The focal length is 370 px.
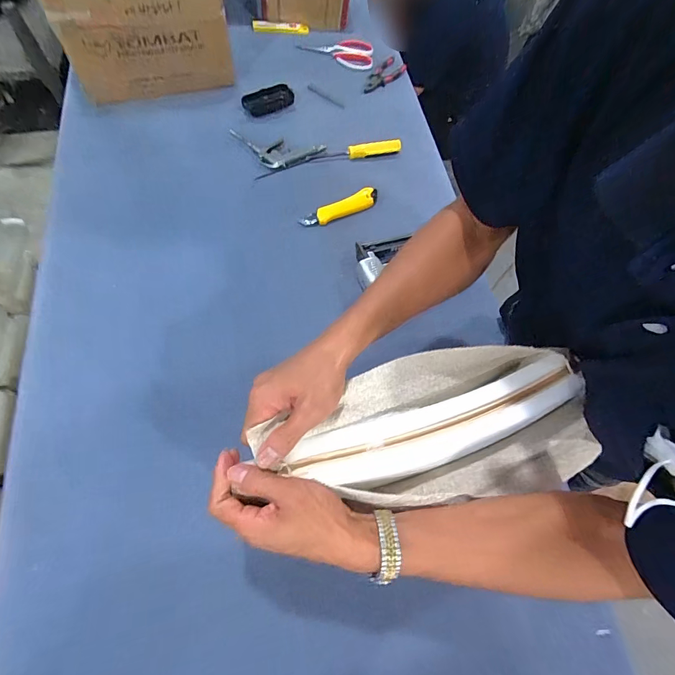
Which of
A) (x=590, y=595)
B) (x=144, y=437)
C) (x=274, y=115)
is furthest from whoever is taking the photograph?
(x=274, y=115)

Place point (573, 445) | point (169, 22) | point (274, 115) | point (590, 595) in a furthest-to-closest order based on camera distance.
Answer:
point (274, 115), point (169, 22), point (573, 445), point (590, 595)

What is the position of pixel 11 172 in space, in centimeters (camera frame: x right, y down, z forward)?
(-138.5, -70.1, 156.5)

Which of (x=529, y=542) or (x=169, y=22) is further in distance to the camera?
(x=169, y=22)

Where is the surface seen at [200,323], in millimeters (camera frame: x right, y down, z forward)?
(-227, -23, 609)

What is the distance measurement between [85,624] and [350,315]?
1.563 ft

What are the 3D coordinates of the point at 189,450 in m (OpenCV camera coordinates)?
(-0.215, 0.163, 0.533)

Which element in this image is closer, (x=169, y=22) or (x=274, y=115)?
(x=169, y=22)

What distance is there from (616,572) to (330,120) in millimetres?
876

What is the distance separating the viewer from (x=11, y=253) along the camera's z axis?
1029 millimetres

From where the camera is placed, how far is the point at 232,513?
310mm

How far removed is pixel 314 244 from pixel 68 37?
0.560 meters

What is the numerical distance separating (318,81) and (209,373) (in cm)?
71.2

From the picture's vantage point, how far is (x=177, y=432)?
544 millimetres

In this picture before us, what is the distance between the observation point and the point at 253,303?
635mm

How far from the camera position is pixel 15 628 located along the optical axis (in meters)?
0.411

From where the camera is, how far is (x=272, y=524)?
0.971 feet

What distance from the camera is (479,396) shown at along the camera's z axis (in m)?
0.375

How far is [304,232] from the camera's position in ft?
2.223

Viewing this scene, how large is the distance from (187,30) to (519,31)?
5.676ft

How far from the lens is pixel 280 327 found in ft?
2.092

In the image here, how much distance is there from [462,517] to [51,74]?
1972 mm

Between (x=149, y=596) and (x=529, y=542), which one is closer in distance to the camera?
(x=529, y=542)
